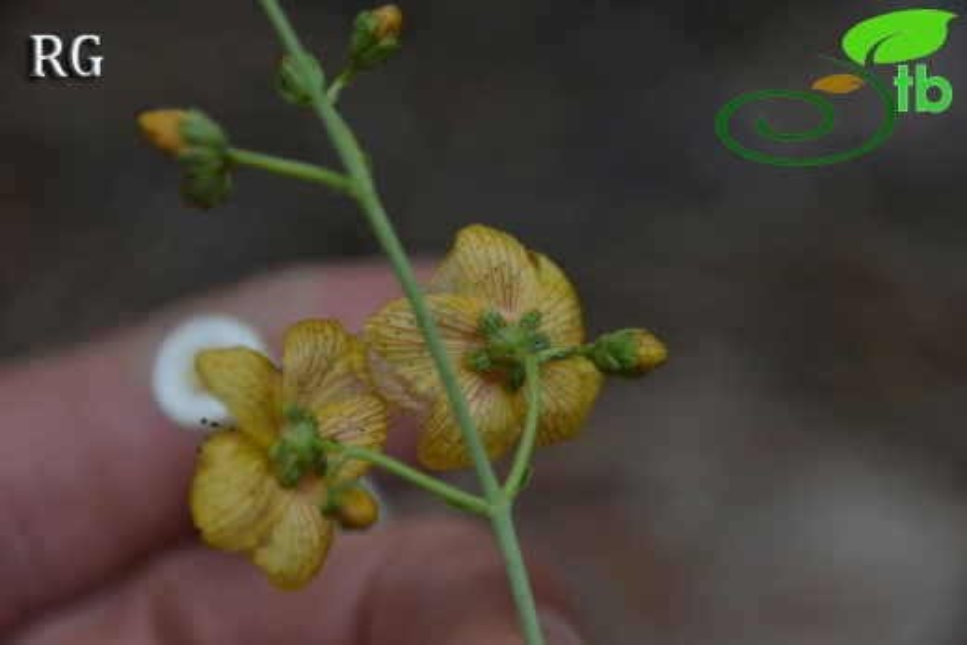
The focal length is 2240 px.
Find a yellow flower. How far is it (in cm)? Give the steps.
Location: (278, 445)
Edge pixels: (251, 558), (318, 320)
Apparent span = √((318 − 251)² + (558 − 320)²) = 247 px
Real span ≈ 1.9 cm
Distance from the camera = focal length × real span / apparent span = 2240 × 1.9 / 247 = 17.2 cm
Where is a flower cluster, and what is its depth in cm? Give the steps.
Location: (397, 367)
Edge pixels: (192, 500), (579, 307)
Apparent span = √((579 − 192)² + (500 − 307)²) = 432 px
Real span ≈ 3.4 cm
Distance from the camera = focal length × real span / apparent span = 2240 × 3.4 / 432 = 17.6 cm
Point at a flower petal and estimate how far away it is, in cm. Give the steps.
Location: (411, 350)
Edge pixels: (380, 393), (463, 298)
Apparent span = √((463 − 380)² + (393 − 298)²) = 126 px
Real span ≈ 1.0 cm
Distance from the camera = focal length × real span / apparent span = 2240 × 1.0 / 126 = 17.8 cm
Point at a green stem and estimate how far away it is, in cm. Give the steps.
Location: (411, 476)
Edge pixels: (324, 441), (486, 508)
Apparent span = √((486 − 324)² + (508 − 441)²) = 175 px
Real span ≈ 1.3 cm
Distance from the camera = focal length × real span / apparent span = 2240 × 1.3 / 175 = 16.6 cm
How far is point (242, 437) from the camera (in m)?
0.169
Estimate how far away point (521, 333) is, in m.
0.181
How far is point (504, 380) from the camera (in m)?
0.183
